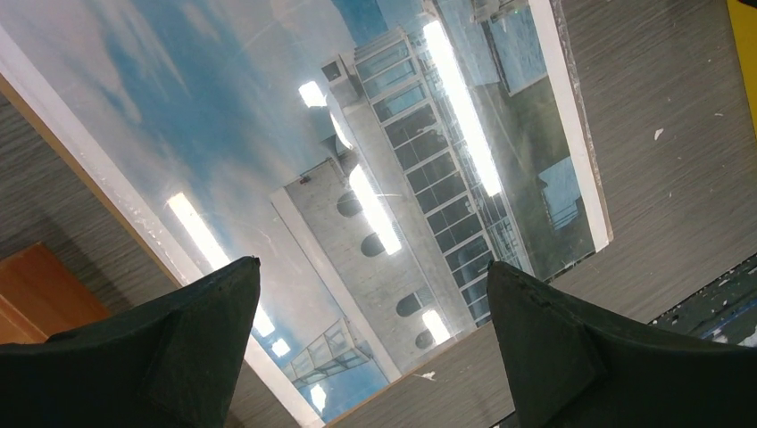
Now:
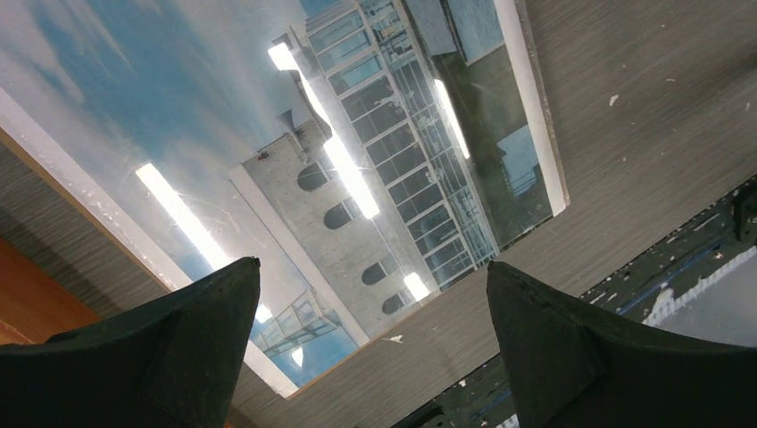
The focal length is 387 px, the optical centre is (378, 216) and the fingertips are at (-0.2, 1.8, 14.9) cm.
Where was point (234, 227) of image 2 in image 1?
[272, 251]
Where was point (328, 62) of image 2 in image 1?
[374, 90]
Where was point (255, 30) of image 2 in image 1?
[306, 57]
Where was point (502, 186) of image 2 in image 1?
[542, 219]
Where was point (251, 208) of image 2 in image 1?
[290, 232]
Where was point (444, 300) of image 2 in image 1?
[479, 336]
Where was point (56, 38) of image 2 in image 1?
[122, 63]
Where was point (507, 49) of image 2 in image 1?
[549, 80]
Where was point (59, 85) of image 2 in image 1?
[120, 105]
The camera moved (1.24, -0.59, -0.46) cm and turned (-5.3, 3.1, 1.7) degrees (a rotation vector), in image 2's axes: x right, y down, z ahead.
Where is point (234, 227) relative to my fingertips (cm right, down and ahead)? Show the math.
Same point in image 1: (272, 251)
Lens distortion: small
With the camera's turn undone = (272, 251) rotated by (5.3, -3.1, -1.7) degrees = (250, 219)
Shift in x = 250 - 234 = 16 px
Pixels from centre = 250 - 378 = -128 px
Depth = (focal length · move right - pixels from centre · move ahead) / shift = (387 · 1.24 - (-128) · (-0.46)) / 16 = (479.88 - 58.88) / 16 = 421 / 16 = 26.3 cm
Right of the camera = (x - centre x) · depth / focal length = (234 - 378) · 26.3 / 387 = -9.8 cm
Down from the camera = (y - centre y) · depth / focal length = (227 - 216) · 26.3 / 387 = 0.7 cm
From the fingertips = (right, down, depth) - fingertips = (-9.8, 0.7, 26.3) - (-0.2, 1.8, 14.9) = (-9.6, -1.1, 11.4) cm
Would the fingertips close on that exact spot? no
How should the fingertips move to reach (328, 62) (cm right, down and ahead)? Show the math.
Same point in image 1: (374, 90)
Lens distortion: small
With the camera's turn undone = (374, 90) rotated by (5.3, -3.1, -1.7) degrees = (348, 49)
Shift in x = 348 - 328 = 20 px
Pixels from centre = 348 - 378 = -30 px
Depth = (focal length · move right - pixels from centre · move ahead) / shift = (387 · 1.24 - (-30) · (-0.46)) / 20 = (479.88 - 13.8) / 20 = 466.08 / 20 = 23.3 cm
Right of the camera = (x - centre x) · depth / focal length = (328 - 378) · 23.3 / 387 = -3.0 cm
Down from the camera = (y - centre y) · depth / focal length = (62 - 216) · 23.3 / 387 = -9.3 cm
From the fingertips = (right, down, depth) - fingertips = (-3.0, -9.3, 23.3) - (-0.2, 1.8, 14.9) = (-2.8, -11.1, 8.4) cm
Would the fingertips close on that exact spot? no
